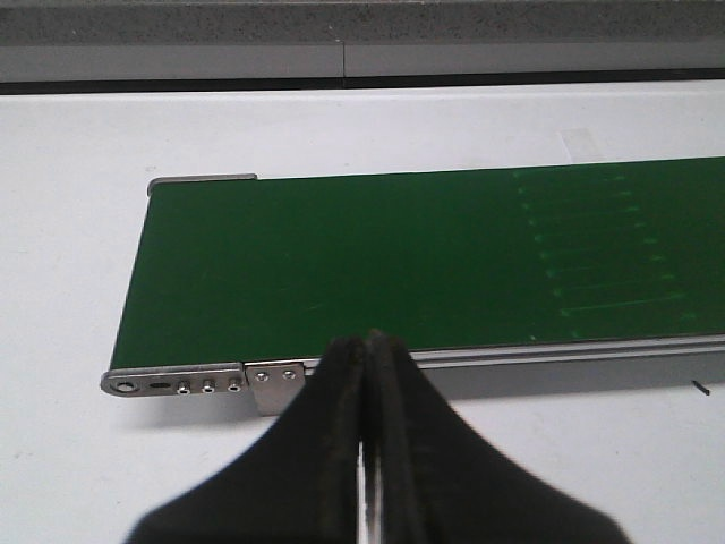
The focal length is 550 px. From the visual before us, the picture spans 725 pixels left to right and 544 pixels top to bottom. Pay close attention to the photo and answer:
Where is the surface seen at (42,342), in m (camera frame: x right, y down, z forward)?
(-0.231, 0.069, 0.404)

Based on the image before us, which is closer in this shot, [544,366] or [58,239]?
[544,366]

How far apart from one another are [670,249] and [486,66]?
0.300 meters

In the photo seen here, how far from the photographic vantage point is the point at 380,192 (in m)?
0.405

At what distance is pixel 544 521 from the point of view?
6.1cm

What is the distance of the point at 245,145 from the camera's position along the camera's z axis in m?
0.539

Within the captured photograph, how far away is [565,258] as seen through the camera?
36.6cm

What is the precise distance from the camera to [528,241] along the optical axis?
37.5 cm

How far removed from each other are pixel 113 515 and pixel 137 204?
25.6 cm

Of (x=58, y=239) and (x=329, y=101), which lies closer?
(x=58, y=239)

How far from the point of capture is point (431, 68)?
0.590m

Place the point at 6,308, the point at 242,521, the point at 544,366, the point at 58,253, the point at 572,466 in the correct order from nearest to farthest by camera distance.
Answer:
the point at 242,521 → the point at 572,466 → the point at 544,366 → the point at 6,308 → the point at 58,253

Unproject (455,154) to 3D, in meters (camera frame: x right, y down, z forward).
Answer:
(0.089, -0.088, 0.533)

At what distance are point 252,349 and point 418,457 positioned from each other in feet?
0.861

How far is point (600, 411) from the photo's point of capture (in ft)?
1.221

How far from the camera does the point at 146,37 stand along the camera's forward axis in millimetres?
547

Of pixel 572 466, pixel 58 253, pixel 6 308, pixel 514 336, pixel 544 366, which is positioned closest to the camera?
pixel 514 336

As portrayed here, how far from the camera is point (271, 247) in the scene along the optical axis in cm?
37.3

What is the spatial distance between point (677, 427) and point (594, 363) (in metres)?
0.063

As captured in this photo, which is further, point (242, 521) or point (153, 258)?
point (153, 258)

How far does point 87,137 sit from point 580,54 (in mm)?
502

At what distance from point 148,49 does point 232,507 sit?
1.905 feet

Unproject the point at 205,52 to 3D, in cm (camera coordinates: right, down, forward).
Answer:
(-15.9, -19.6, 56.3)
